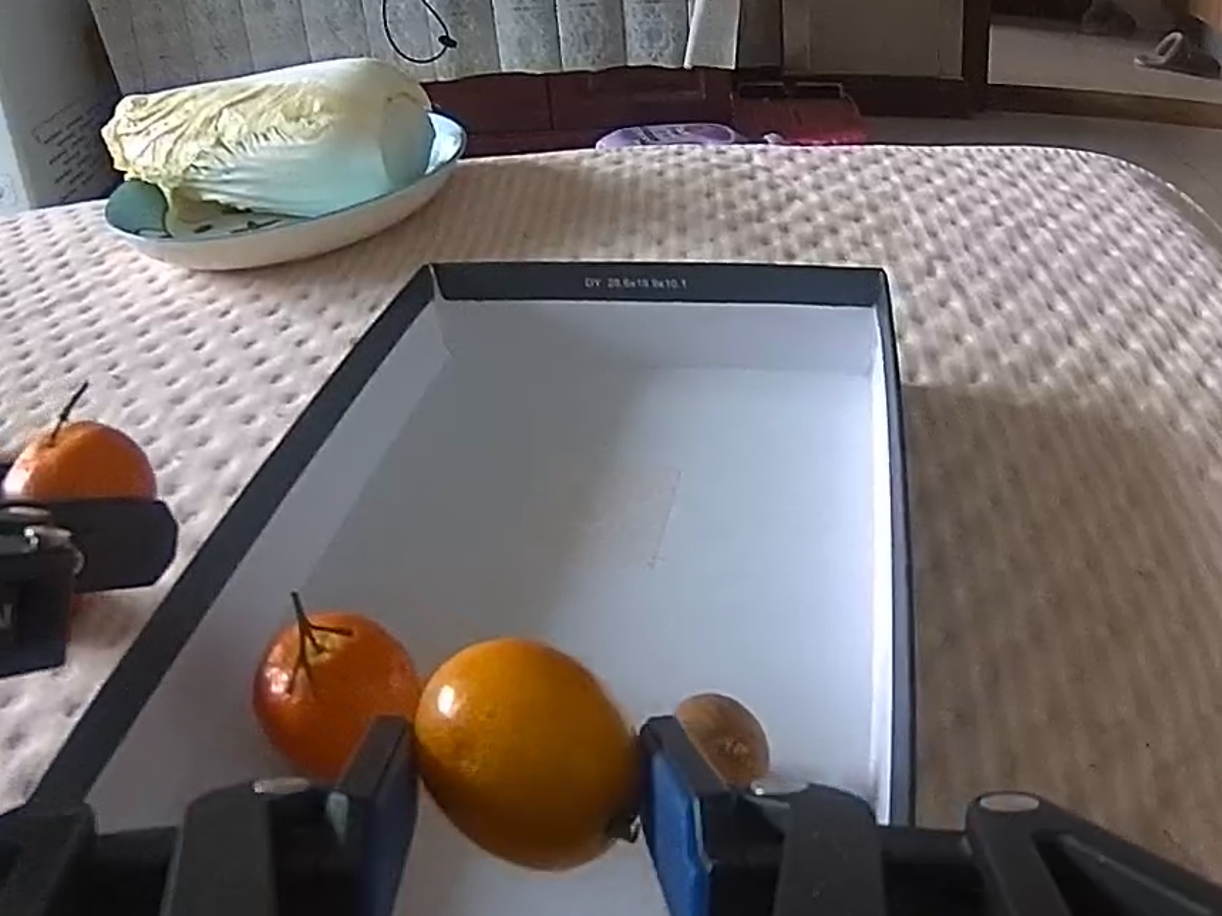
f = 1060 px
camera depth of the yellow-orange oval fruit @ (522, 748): 12.9 cm
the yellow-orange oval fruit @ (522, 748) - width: 3.1 cm
